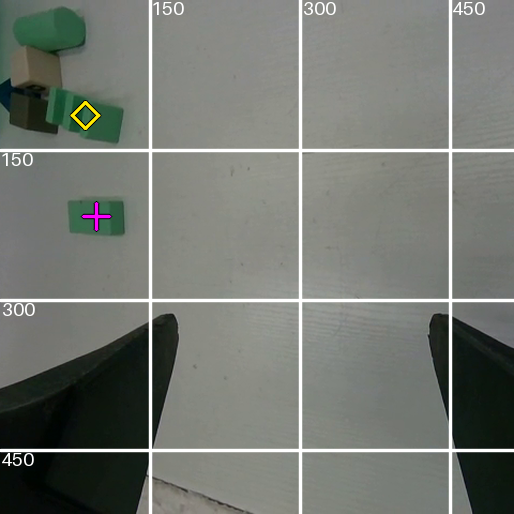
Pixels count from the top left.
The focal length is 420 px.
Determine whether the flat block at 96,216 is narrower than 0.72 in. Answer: No
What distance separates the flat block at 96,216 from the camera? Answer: 14.2 in
